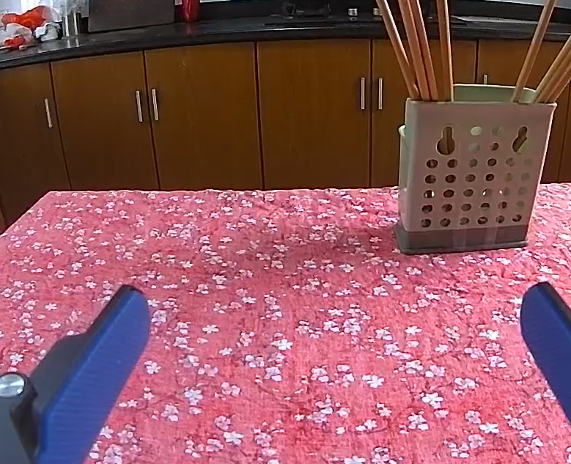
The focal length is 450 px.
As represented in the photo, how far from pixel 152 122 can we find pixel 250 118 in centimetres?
33.8

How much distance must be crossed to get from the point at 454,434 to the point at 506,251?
21.9cm

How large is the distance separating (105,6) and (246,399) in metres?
1.955

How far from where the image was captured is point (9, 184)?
62.34 inches

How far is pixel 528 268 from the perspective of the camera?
1.170 feet

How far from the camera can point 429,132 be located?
338 mm

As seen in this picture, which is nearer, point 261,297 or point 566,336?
point 566,336

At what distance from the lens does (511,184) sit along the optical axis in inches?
14.17

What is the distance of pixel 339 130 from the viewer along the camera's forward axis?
1.479 meters

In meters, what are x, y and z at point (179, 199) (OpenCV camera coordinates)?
(-0.124, -0.035, 0.519)

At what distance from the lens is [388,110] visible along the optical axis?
4.733 feet

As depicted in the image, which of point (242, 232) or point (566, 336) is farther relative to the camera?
point (242, 232)

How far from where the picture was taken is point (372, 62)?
4.484 ft

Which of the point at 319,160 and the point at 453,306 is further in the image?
the point at 319,160

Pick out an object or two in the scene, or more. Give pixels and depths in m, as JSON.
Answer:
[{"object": "red floral tablecloth", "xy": [309, 347], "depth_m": 0.303}, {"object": "beige perforated utensil holder", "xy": [473, 175], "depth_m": 0.359}, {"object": "black counter", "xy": [229, 28], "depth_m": 1.411}]

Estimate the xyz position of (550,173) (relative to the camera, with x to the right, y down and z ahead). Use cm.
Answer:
(103.9, -20.6, 155.1)

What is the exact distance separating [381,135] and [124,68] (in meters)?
0.905

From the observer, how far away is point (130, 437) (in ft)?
0.772
